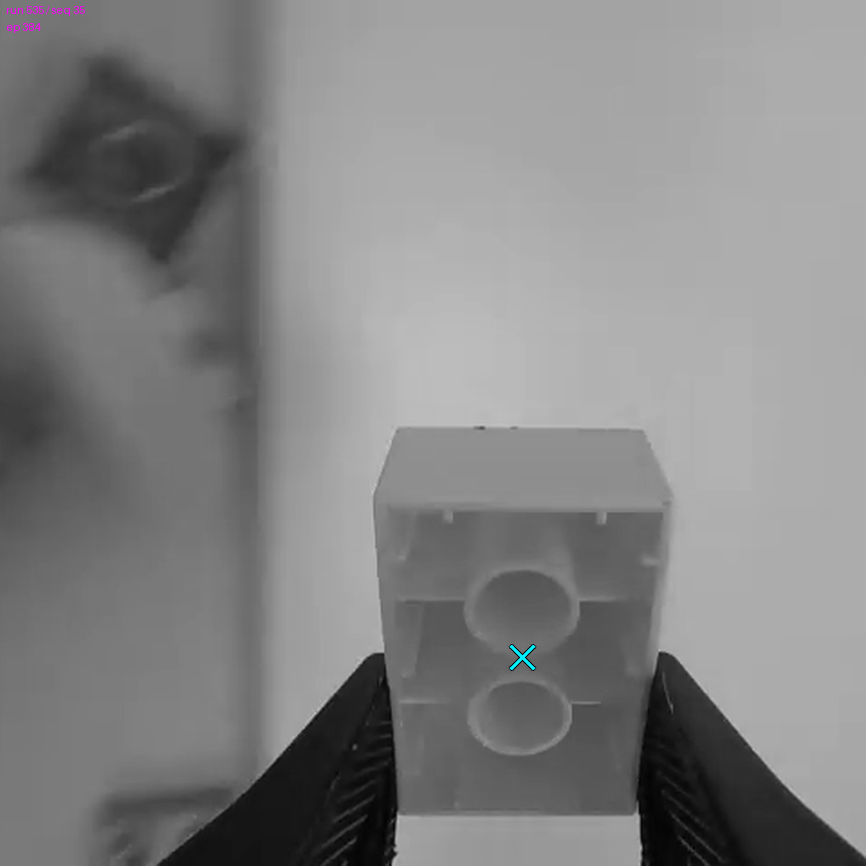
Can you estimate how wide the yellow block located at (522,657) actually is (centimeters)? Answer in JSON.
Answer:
{"result_cm": 3.2}
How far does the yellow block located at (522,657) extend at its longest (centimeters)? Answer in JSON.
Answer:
{"result_cm": 5.0}
